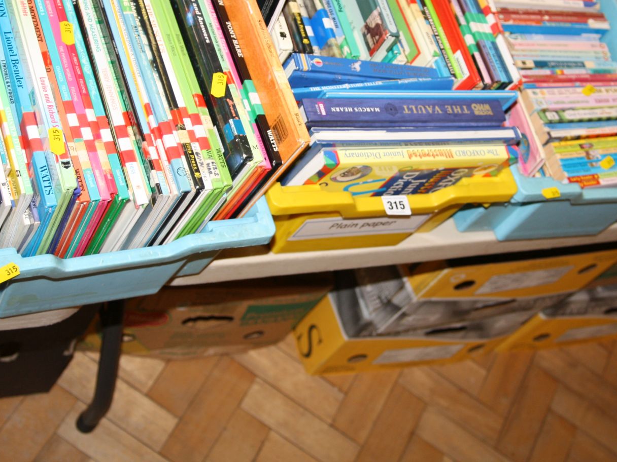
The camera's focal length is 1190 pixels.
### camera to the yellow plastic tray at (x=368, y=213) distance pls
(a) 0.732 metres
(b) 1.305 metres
(b)

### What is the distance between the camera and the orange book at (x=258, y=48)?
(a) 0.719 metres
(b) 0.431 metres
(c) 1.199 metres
(c)

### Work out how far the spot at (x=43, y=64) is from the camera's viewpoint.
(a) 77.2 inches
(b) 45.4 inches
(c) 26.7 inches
(b)

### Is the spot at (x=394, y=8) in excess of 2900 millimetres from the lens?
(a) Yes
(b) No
(b)

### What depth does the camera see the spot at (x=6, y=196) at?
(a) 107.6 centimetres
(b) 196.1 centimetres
(a)

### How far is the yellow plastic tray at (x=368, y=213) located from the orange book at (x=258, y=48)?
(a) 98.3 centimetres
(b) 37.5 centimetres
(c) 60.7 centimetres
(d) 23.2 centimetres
(d)

